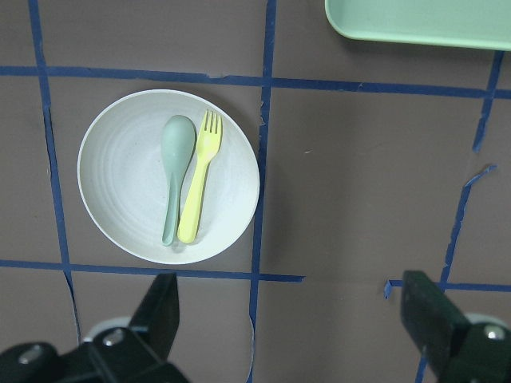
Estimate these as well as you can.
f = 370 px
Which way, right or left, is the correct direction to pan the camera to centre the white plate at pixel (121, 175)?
Left.
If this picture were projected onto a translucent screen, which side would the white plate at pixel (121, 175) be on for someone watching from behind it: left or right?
Right.
